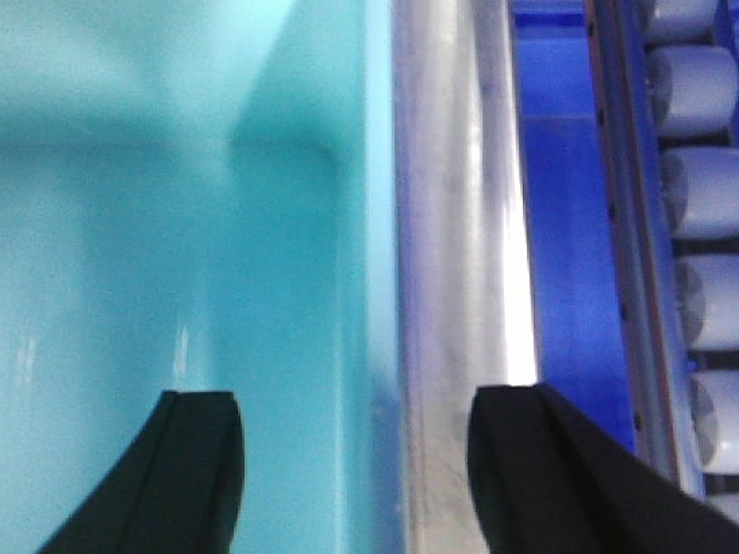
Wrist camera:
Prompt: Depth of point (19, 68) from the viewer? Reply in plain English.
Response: 21.5 centimetres, roughly.

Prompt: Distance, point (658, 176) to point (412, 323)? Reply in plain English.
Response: That's roughly 9.4 centimetres.

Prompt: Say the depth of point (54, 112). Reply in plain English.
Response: Looks like 21.9 centimetres.

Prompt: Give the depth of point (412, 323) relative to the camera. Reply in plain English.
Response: 21.1 centimetres.

